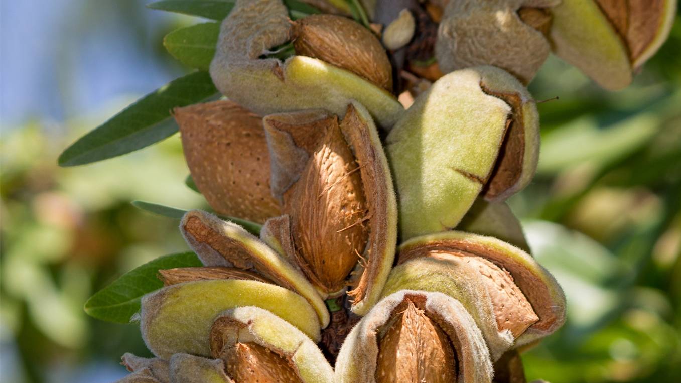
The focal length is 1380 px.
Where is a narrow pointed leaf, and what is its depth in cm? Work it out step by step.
Position in the image: (141, 122)
Edges: (61, 165), (210, 81)
Apparent size = sqrt((210 - 61)^2 + (165 - 81)^2) = 171 px
Actual size: about 4.4 cm
Distance from the camera = focal length * actual size / apparent size = 1380 * 4.4 / 171 = 35.5 cm
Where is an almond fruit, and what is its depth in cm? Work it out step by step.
Position in the image: (329, 212)
Edges: (327, 292), (333, 119)
Apparent size = sqrt((333 - 327)^2 + (292 - 119)^2) = 173 px
Actual size: about 3.7 cm
Distance from the camera = focal length * actual size / apparent size = 1380 * 3.7 / 173 = 29.5 cm
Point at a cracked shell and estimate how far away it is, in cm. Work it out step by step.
Position in the image: (333, 200)
Edges: (312, 111), (361, 314)
Apparent size = sqrt((361 - 312)^2 + (314 - 111)^2) = 209 px
Actual size: about 4.5 cm
Distance from the camera = focal length * actual size / apparent size = 1380 * 4.5 / 209 = 29.7 cm
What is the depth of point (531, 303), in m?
0.297
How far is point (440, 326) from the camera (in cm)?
27.8
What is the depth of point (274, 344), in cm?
27.7
